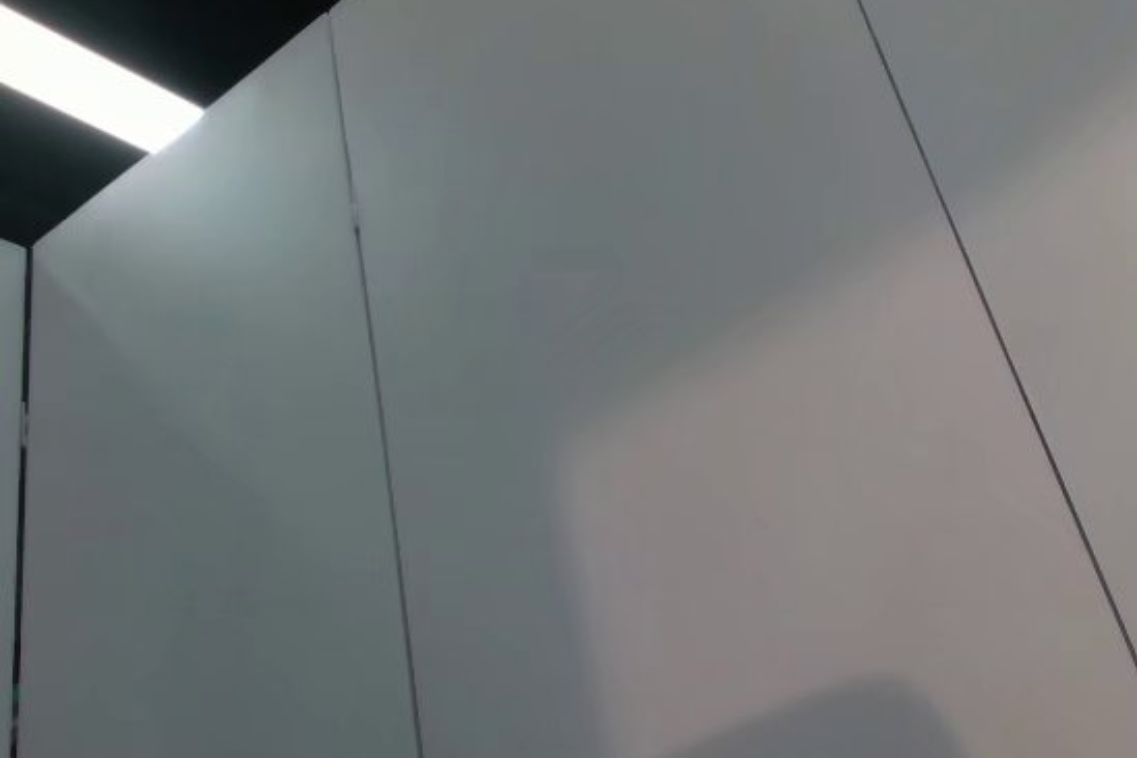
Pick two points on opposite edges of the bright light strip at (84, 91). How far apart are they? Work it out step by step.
Real span ≈ 15.2 cm
Edges: (73, 116), (102, 57)
Span in pixels = √((102 - 73)² + (116 - 57)²) = 66 px
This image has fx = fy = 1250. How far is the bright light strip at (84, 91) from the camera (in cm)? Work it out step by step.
Distance from the camera = focal length × real span / span in pixels = 1250 × 15.2 / 66 = 287.9 cm
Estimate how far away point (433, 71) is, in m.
0.903
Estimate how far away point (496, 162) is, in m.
0.837
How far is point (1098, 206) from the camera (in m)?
0.591
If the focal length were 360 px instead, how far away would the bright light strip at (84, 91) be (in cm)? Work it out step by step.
Distance from the camera = focal length × real span / span in pixels = 360 × 15.2 / 66 = 82.9 cm
